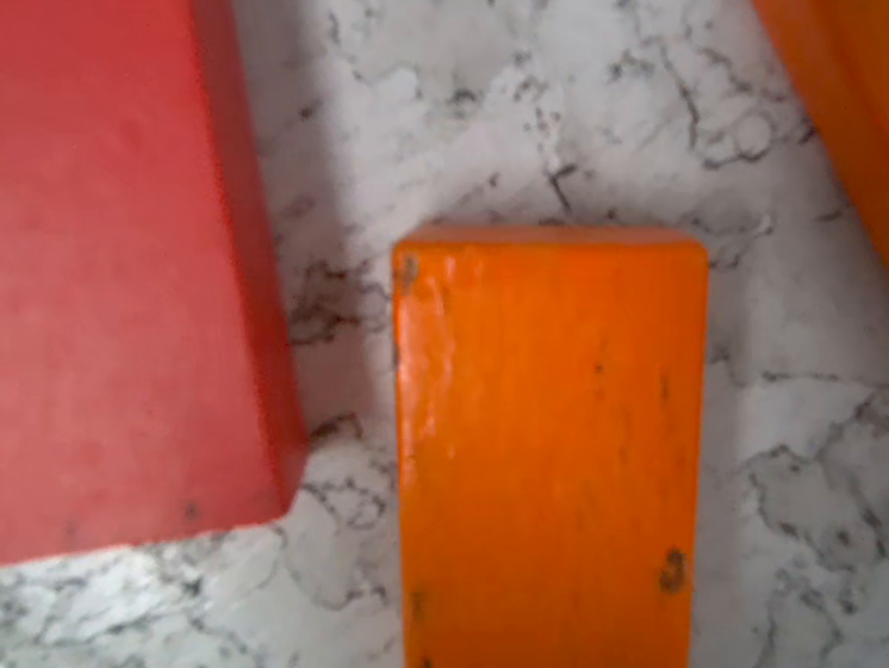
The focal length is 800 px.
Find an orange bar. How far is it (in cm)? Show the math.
Location: (548, 326)
Edges: (405, 648), (687, 648)
Span in pixels = 687 - 405 = 282 px
Actual span: about 2.8 cm
Distance from the camera = focal length * actual span / span in pixels = 800 * 2.8 / 282 = 7.9 cm
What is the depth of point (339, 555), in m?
0.091
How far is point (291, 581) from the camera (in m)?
0.091
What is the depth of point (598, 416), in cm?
7.5
